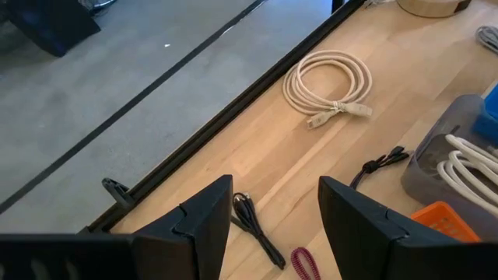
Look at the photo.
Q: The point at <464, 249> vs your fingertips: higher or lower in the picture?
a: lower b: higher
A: a: lower
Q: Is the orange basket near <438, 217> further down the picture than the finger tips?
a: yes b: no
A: a: yes
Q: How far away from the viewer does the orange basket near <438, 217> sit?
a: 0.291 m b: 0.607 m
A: a: 0.291 m
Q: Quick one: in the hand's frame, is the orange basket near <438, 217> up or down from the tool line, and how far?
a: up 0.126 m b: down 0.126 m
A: b: down 0.126 m
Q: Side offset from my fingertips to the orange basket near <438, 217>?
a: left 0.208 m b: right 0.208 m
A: b: right 0.208 m
